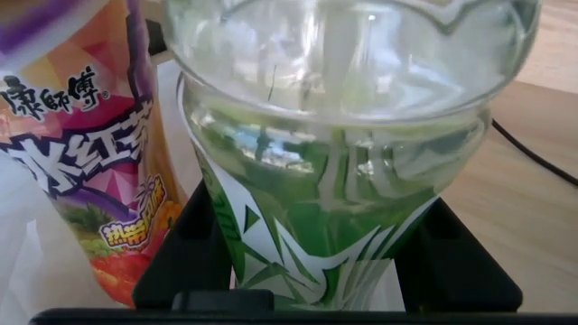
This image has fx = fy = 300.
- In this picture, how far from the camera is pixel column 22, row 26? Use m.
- 0.069 m.
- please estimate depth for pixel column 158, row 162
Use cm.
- 12.7 cm.
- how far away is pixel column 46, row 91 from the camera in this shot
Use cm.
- 7.9 cm.
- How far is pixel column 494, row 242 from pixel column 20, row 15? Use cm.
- 27.2 cm.
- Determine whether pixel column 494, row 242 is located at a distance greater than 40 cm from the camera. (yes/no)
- No.
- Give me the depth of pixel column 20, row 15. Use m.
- 0.068 m.
